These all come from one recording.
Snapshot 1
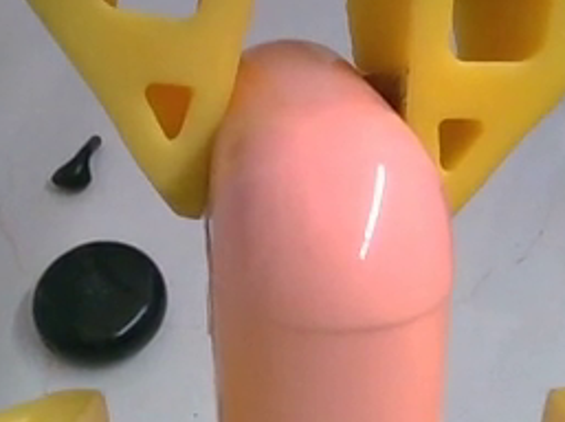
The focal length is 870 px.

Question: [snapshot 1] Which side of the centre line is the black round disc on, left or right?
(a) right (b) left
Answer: (b) left

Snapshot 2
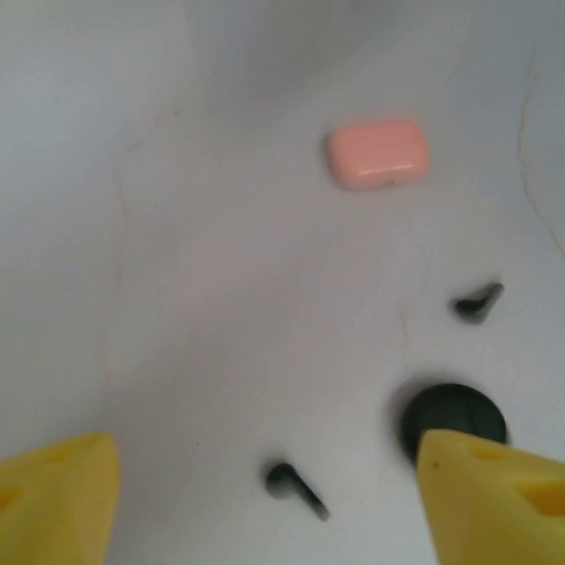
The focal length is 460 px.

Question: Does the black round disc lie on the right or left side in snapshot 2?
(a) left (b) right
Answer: (b) right

